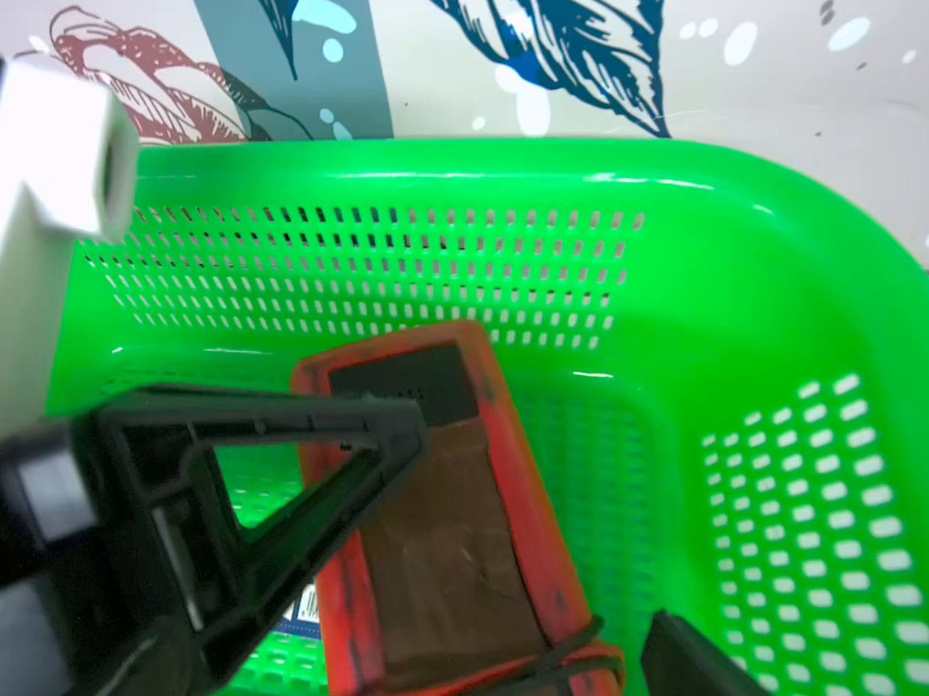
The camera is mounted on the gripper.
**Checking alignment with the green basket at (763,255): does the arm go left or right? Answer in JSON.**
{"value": "right"}

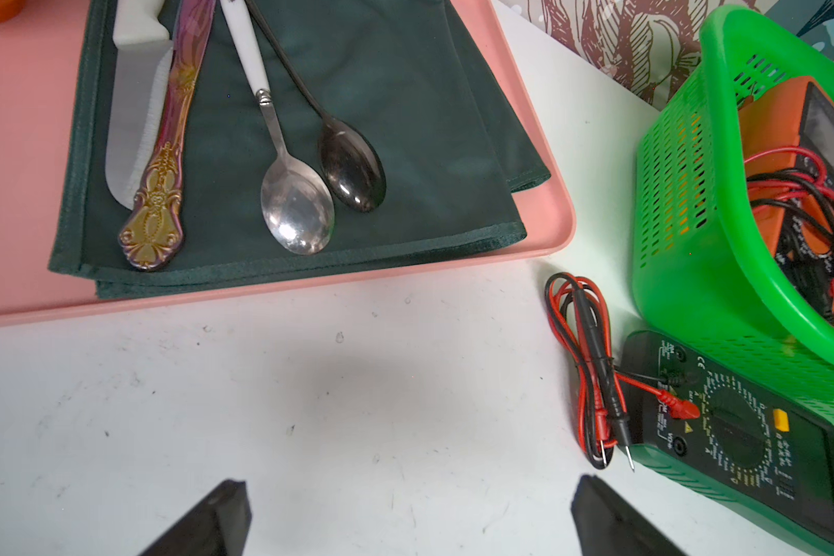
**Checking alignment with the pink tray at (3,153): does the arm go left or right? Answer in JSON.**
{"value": "left"}

